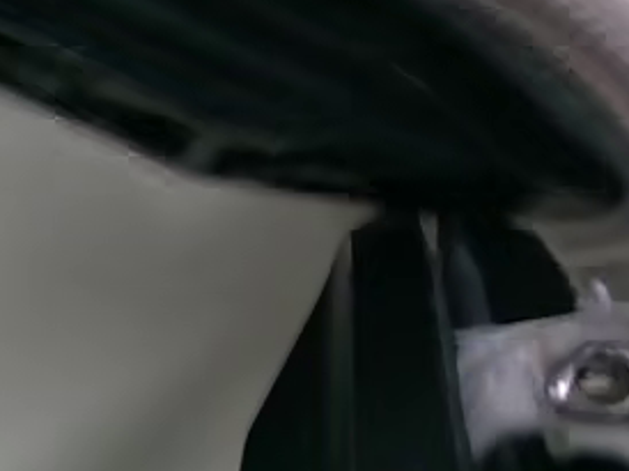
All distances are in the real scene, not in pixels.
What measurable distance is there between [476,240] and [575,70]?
0.051 ft

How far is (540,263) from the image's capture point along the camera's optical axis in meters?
0.07

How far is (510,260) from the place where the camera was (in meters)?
0.07

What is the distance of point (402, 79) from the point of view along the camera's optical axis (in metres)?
0.07

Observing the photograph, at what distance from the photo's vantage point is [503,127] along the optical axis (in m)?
0.07

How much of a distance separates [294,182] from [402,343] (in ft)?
0.07

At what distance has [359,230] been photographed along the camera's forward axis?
2.90 inches

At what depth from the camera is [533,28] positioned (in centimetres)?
7.0

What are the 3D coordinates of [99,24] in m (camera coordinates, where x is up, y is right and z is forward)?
(0.017, -0.017, 0.072)

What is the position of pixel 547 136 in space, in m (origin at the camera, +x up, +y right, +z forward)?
(0.008, 0.020, 0.076)

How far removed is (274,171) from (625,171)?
1.17 inches

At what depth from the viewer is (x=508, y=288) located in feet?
0.23

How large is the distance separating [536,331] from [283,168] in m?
0.03

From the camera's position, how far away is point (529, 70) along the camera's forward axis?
72mm

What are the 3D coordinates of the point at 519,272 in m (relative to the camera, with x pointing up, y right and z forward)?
(-0.003, 0.016, 0.070)

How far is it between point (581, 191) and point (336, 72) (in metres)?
0.02

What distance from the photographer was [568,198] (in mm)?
76
